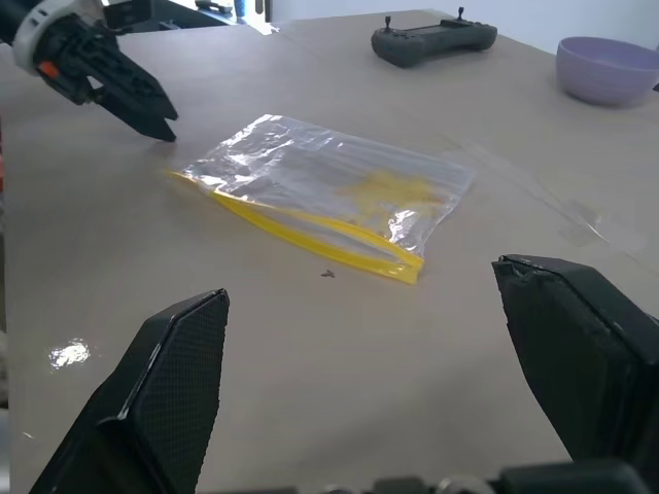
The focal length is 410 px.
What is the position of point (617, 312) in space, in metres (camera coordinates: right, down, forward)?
(0.046, 0.011, 0.064)

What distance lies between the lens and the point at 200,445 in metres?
0.077

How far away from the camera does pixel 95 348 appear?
0.208m

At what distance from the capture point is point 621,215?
33.0 centimetres

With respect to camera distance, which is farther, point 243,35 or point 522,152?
point 243,35

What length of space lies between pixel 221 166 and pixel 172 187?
0.155 feet

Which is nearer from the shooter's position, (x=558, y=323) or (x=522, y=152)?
(x=558, y=323)

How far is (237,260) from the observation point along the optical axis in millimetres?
261

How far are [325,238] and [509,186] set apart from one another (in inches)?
6.99

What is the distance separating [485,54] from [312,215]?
48.8 centimetres

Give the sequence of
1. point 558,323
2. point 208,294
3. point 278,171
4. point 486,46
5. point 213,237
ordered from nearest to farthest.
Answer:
point 558,323 < point 208,294 < point 213,237 < point 278,171 < point 486,46

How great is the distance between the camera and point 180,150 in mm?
350

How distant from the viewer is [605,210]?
0.334 meters

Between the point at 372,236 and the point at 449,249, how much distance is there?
55 mm

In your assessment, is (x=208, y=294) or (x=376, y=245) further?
(x=376, y=245)

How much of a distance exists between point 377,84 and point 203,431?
495 mm

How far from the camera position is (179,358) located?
7.3 centimetres

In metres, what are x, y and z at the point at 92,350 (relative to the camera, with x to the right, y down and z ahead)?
(-0.120, 0.054, 0.207)

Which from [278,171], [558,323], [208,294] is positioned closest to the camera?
[558,323]

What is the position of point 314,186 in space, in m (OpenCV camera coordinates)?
(-0.009, -0.048, 0.327)

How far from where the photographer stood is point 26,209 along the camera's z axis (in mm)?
278

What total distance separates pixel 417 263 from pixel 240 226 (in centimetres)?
12.4

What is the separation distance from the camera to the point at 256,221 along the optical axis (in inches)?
11.47
